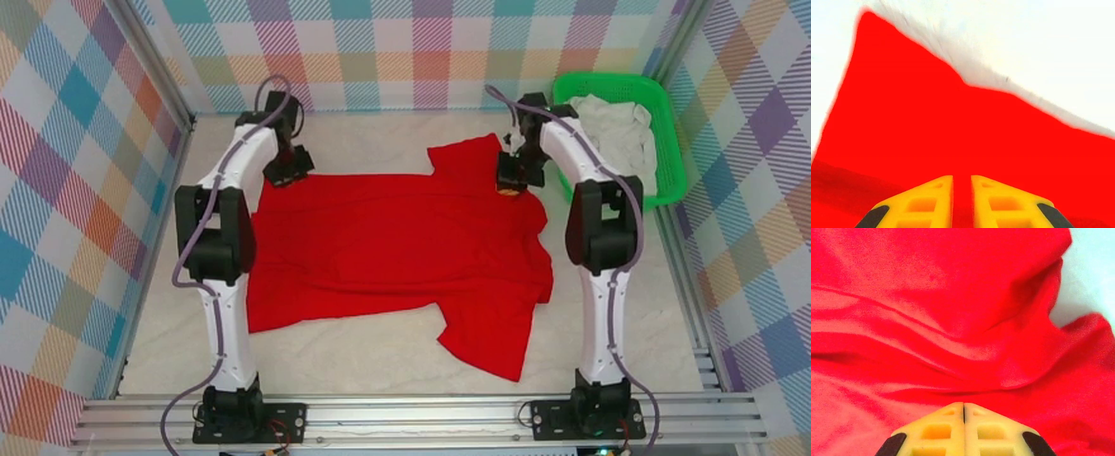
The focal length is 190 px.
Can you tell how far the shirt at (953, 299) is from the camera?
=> 0.121 metres
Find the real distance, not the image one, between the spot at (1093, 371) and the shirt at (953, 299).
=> 0.100 metres
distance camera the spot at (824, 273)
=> 0.136 metres
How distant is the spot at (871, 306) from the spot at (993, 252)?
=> 0.095 metres
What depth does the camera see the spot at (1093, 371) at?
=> 0.116 metres
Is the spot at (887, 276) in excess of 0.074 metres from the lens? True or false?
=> true
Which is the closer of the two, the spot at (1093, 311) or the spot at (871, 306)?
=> the spot at (1093, 311)
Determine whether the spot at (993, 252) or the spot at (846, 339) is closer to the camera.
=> the spot at (993, 252)
